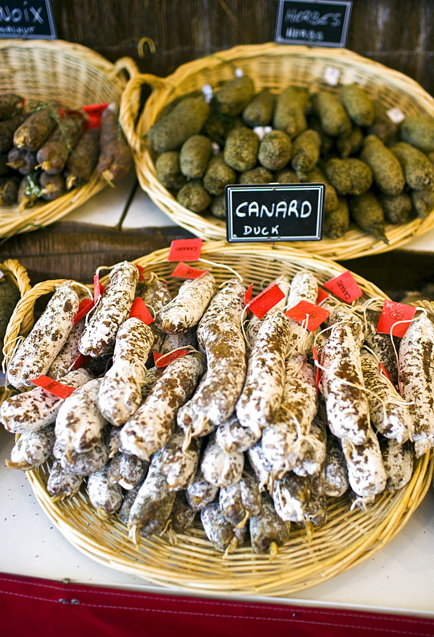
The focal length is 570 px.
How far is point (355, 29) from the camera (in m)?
0.873
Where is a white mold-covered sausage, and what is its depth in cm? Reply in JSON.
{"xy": [217, 362], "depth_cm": 56.1}
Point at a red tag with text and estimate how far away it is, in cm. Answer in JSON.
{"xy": [317, 367], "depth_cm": 60.5}
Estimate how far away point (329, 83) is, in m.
0.884
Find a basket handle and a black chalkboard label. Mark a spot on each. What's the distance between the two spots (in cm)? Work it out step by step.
Basket handle: at (135, 106), depth ≈ 79.5 cm
Black chalkboard label: at (274, 211), depth ≈ 70.1 cm
Gap across the image ≈ 24.6 cm
Depth gap = 79.5 - 70.1 = 9.4 cm
Total distance = √(gap across the image² + depth gap²) = √(24.6² + 9.4²) = 26.3 cm
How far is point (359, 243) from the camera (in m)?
0.740
